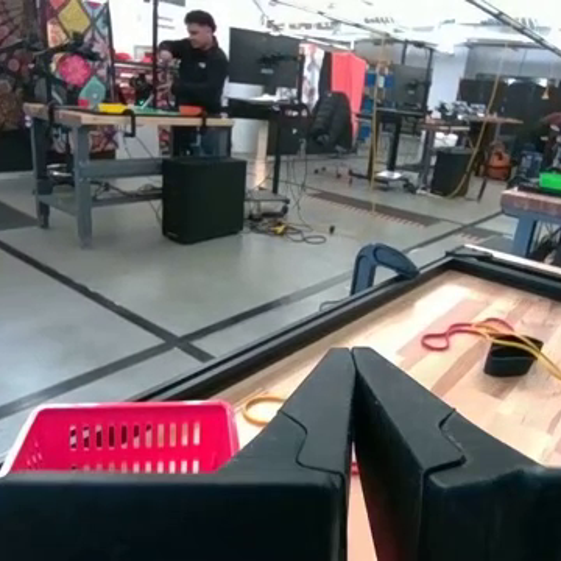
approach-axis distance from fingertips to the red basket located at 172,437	15 centimeters.
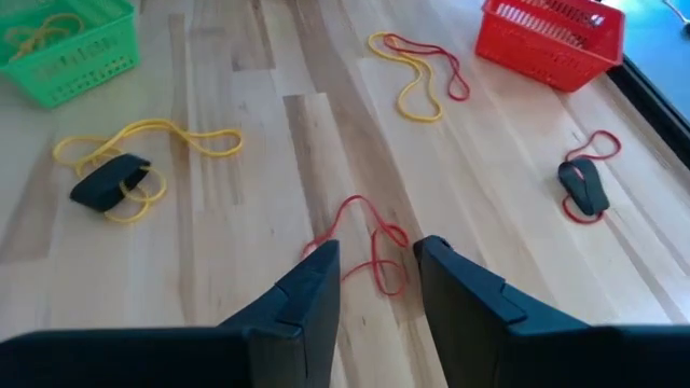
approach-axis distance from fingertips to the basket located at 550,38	30 centimeters.
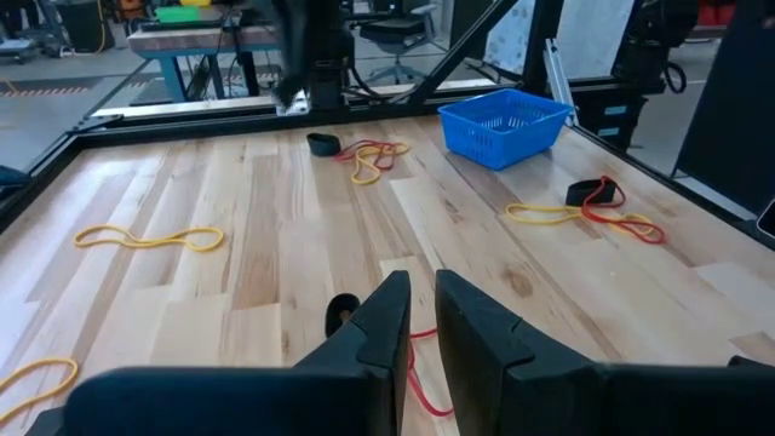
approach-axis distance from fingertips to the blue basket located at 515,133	38 centimeters.
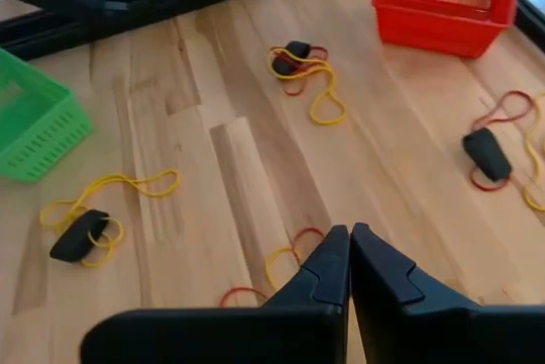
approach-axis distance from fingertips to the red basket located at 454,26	30 centimeters.
